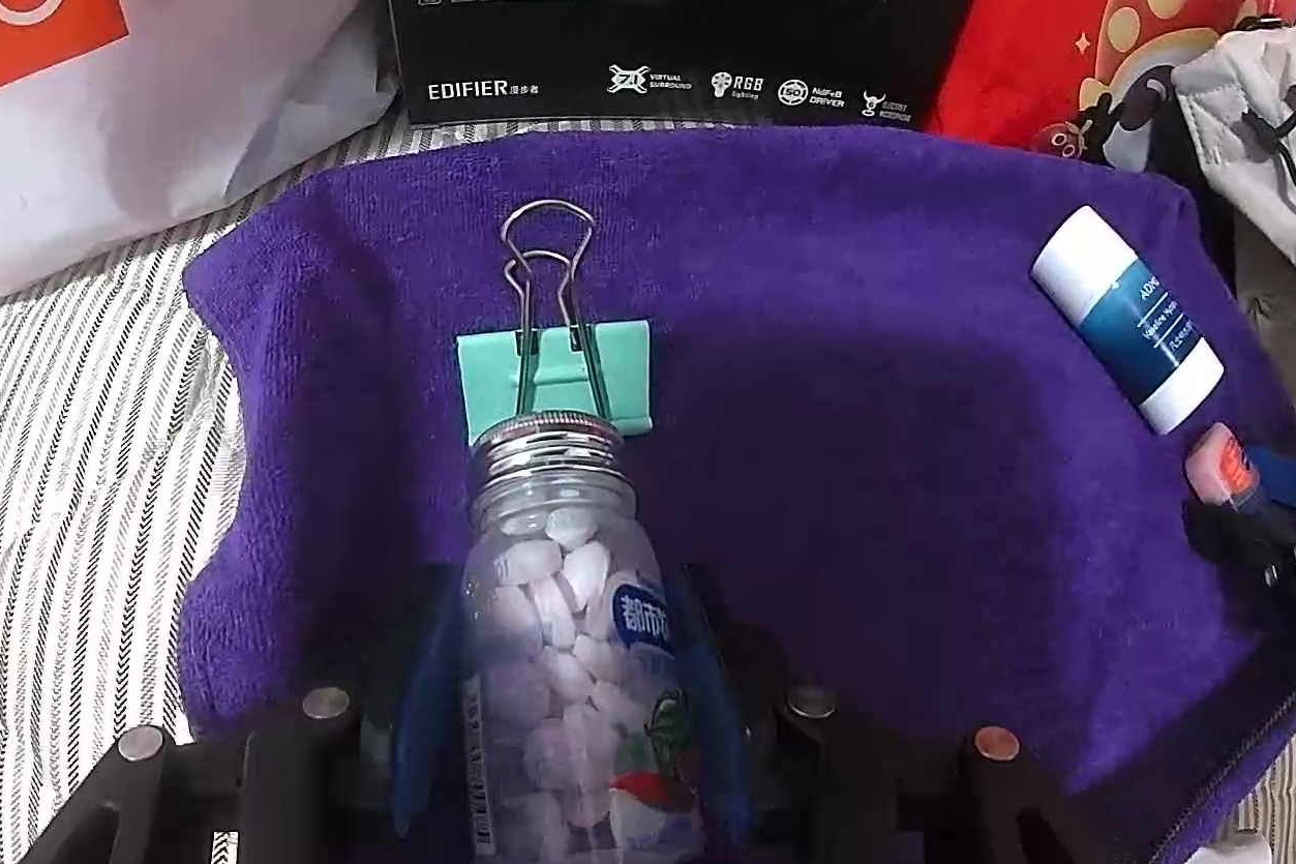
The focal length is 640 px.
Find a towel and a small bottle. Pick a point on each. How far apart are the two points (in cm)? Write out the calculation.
Towel: at (906, 470), depth ≈ 14.0 cm
Small bottle: at (573, 698), depth ≈ 8.2 cm
Offset across the image ≈ 8.7 cm
Depth offset = 14.0 − 8.2 = 5.8 cm
Straight-line distance = √(offset across the image² + depth offset²) = √(8.7² + 5.8²) = 10.5 cm
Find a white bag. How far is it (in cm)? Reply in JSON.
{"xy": [96, 12], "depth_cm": 9.7}
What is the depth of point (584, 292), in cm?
16.2
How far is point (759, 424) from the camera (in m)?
0.146
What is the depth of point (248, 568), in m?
0.095
